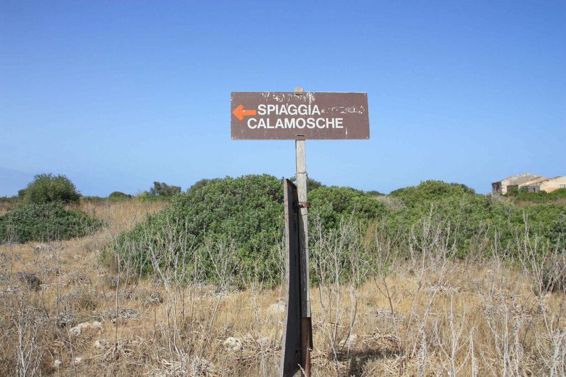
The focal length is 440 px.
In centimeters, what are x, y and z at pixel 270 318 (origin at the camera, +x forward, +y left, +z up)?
(525, 15, -155)

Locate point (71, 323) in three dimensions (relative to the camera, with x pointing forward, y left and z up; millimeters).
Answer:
(5359, 2569, -1635)

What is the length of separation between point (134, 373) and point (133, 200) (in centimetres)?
1506

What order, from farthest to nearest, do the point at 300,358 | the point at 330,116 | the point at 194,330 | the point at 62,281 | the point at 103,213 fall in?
the point at 103,213
the point at 62,281
the point at 194,330
the point at 330,116
the point at 300,358

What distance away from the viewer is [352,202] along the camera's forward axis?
9.80m

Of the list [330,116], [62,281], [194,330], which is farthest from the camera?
[62,281]

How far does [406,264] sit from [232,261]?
10.4 feet

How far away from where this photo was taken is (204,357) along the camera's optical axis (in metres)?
4.31

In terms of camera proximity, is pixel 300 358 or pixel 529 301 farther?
pixel 529 301

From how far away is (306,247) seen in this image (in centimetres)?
320

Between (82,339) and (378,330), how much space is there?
10.8 ft

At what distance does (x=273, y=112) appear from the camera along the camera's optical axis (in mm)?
3547

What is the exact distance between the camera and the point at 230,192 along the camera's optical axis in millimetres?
8414

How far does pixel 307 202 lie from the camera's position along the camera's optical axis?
324cm

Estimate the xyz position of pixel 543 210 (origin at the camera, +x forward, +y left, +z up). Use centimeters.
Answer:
(938, -553, -46)

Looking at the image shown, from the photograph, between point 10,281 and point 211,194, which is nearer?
point 10,281

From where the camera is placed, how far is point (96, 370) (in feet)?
13.9

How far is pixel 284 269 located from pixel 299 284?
3262 millimetres

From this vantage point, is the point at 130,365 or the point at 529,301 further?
the point at 529,301

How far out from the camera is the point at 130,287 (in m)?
6.98

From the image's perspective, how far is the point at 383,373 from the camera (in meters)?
3.96

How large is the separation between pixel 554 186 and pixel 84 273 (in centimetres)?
3767

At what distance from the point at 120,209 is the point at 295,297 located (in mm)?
13324
